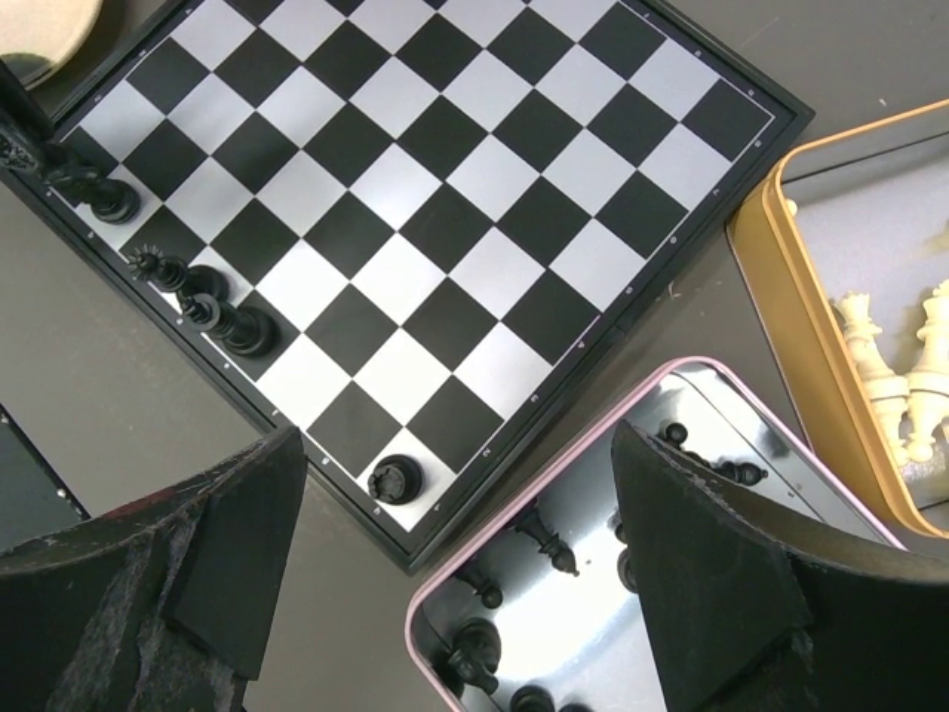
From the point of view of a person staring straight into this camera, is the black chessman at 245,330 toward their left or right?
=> right
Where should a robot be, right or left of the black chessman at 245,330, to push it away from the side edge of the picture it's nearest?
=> left
